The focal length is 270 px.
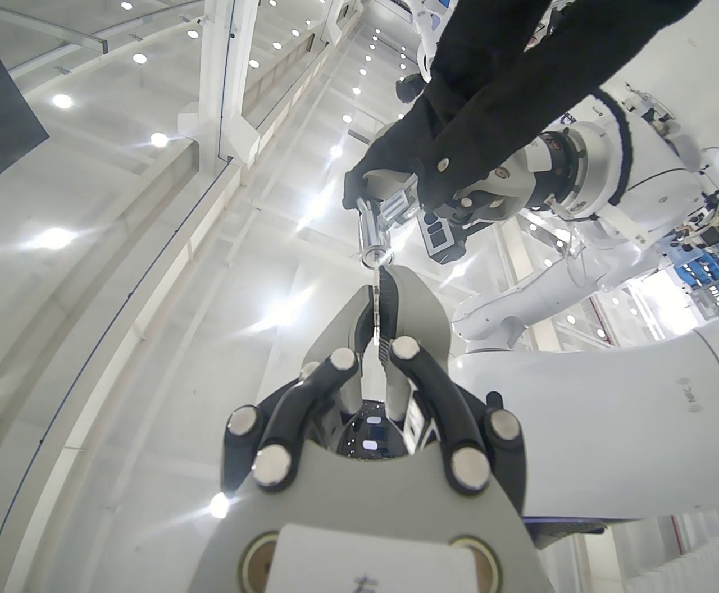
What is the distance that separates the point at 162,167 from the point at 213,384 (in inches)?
96.32

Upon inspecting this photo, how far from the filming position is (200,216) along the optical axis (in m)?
2.95

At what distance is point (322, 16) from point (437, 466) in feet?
25.68

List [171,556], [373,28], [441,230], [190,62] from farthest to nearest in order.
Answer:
[373,28]
[190,62]
[171,556]
[441,230]

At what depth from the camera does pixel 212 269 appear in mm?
3030

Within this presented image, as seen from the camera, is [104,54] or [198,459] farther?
[104,54]

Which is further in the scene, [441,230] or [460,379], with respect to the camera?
[460,379]

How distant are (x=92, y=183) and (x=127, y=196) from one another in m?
0.34

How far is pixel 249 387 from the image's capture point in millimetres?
2595

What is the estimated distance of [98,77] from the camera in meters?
2.77

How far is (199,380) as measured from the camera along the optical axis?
7.969 feet

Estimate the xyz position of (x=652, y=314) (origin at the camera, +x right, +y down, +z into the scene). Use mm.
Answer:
(3753, 385, 3323)

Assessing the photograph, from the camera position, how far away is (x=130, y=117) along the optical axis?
9.360 ft

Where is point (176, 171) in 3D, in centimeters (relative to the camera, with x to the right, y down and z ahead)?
(-229.4, -137.6, 312.2)

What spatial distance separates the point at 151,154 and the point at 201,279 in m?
1.53

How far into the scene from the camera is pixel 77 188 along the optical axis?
7.586 feet

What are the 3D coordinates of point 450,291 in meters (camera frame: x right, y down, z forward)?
(1.414, 0.113, 4.428)

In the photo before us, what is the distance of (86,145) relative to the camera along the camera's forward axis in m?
2.50

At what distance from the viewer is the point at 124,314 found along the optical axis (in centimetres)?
210.0

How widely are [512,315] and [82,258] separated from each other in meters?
3.17

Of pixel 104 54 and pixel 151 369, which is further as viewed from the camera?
pixel 104 54

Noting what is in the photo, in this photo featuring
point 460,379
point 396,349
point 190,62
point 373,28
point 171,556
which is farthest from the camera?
point 373,28

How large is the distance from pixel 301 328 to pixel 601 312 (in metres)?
4.50
